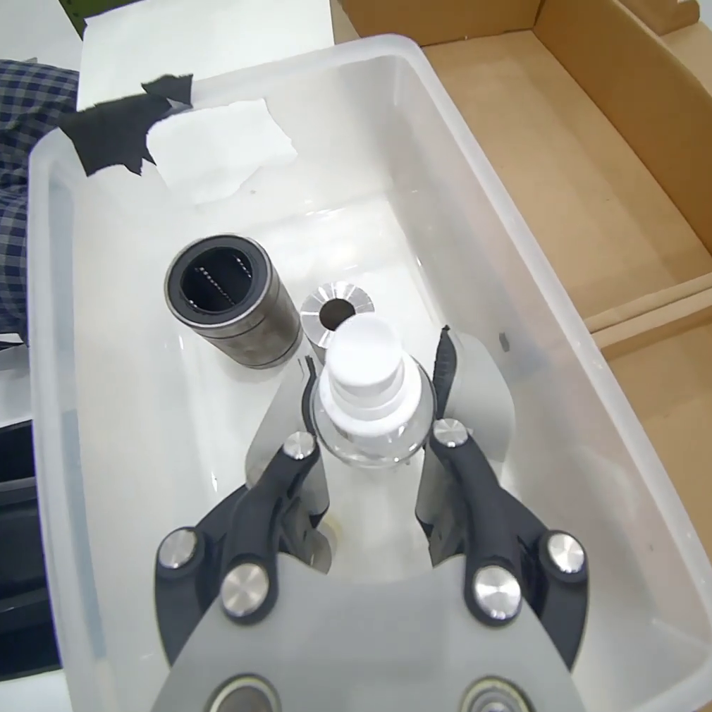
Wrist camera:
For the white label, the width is 1.8 inches.
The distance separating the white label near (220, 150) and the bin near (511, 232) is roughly 6.5 inches.
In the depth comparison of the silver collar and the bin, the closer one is the bin.
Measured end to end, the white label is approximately 2.8 inches.
